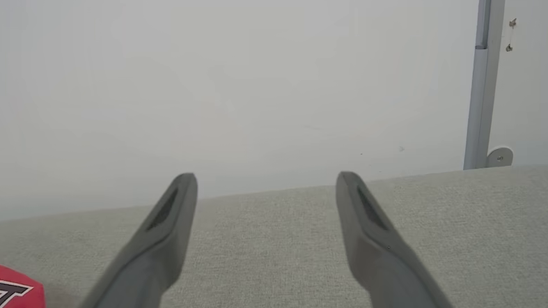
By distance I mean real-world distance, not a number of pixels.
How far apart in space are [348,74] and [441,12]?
0.495 feet

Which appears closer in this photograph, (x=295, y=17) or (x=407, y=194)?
(x=407, y=194)

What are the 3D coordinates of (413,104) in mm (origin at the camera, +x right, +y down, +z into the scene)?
(217, -78, 543)

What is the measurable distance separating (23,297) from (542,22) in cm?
76.0

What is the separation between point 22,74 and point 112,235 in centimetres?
32.0

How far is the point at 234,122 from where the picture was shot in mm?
558

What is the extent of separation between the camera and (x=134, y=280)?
7.8 cm

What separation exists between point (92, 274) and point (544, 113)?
2.437 feet

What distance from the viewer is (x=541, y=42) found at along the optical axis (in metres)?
0.56

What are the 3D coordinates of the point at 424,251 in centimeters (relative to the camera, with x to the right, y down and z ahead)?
(13.4, 8.6, 32.4)

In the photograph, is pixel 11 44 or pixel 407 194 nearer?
pixel 407 194

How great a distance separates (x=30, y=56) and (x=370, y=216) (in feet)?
1.97

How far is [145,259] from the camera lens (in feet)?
0.27

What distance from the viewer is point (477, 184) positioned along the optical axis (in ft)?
1.33

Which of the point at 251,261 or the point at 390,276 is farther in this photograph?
the point at 251,261

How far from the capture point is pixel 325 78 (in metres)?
0.52

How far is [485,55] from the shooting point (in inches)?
22.54

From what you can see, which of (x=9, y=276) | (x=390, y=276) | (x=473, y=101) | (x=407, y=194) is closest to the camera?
(x=390, y=276)

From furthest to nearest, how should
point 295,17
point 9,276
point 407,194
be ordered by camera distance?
point 295,17 > point 407,194 > point 9,276

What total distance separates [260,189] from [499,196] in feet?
1.16

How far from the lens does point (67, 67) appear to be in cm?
51.3

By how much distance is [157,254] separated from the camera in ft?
0.28

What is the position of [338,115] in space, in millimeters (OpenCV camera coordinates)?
(102, -61, 551)
